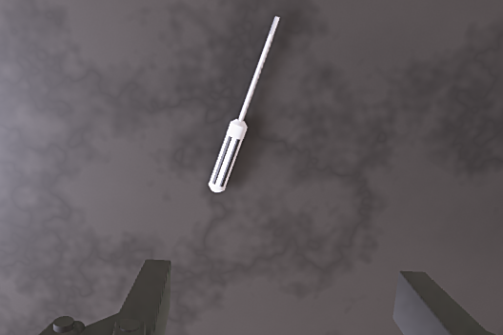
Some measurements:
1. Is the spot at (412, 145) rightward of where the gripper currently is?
yes
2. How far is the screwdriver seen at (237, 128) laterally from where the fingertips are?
1.0 cm left
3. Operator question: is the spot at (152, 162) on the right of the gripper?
no
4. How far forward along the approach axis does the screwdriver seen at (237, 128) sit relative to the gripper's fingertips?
around 13.9 cm
